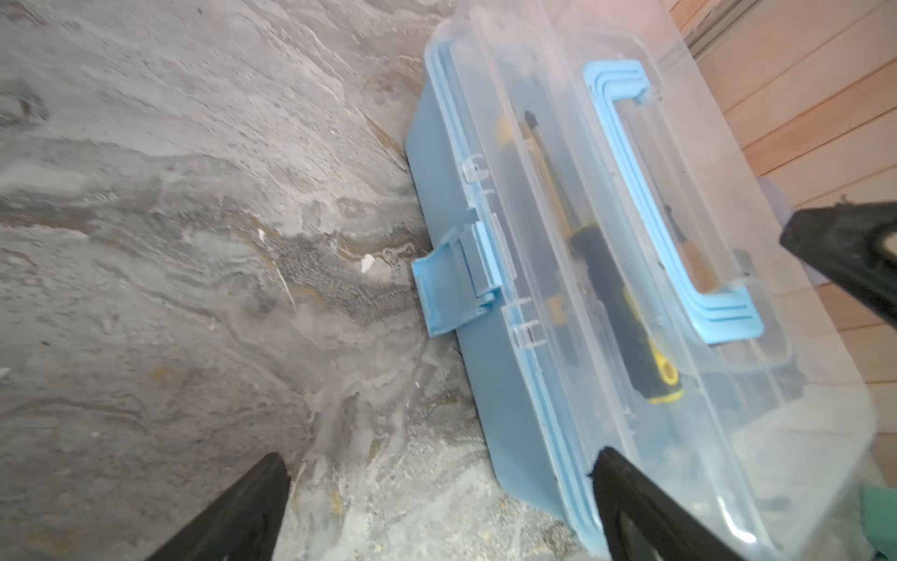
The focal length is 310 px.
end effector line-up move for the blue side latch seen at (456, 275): 1.1 cm to the right, 1.7 cm up
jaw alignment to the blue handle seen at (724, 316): 10.2 cm to the right, 3.0 cm up
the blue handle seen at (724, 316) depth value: 11.1 cm
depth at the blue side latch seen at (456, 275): 17.2 cm
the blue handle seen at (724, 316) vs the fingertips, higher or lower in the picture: higher
